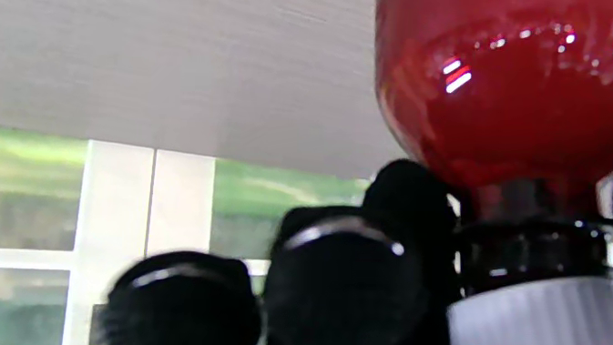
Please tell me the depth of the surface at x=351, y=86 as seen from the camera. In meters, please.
Approximately 0.281 m.

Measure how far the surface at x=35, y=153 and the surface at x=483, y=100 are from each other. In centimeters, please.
It's about 36.4 cm.

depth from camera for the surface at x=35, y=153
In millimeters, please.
It's 377 mm away.

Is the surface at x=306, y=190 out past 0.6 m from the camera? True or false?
False

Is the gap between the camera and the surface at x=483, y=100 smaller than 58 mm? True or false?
False

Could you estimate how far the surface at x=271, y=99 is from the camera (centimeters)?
About 30.4 cm from the camera.

